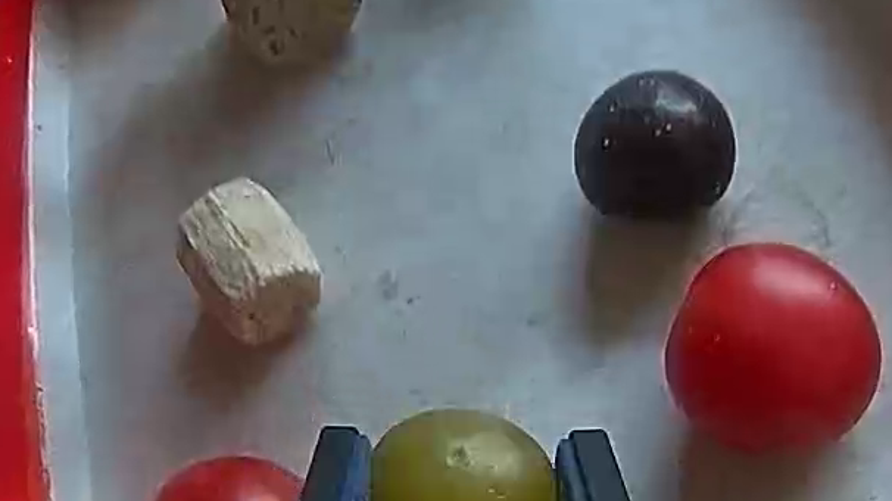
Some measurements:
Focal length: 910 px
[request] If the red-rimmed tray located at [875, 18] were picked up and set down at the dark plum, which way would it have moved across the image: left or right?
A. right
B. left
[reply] B
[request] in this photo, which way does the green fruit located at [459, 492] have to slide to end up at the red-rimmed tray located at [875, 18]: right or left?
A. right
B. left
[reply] A
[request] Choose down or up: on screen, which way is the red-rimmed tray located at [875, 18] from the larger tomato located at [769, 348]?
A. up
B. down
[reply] A
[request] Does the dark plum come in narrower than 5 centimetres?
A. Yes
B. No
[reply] A
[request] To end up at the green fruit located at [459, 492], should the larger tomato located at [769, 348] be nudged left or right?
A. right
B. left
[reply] B
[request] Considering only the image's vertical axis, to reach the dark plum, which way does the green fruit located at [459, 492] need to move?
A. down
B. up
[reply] B
